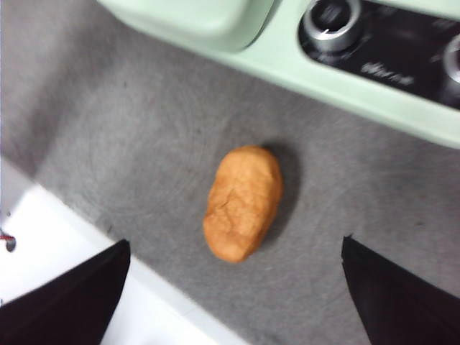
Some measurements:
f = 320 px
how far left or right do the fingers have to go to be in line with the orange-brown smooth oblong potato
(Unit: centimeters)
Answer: 0.7 cm to the right.
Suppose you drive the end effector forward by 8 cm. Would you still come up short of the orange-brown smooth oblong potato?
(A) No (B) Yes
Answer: (B) Yes
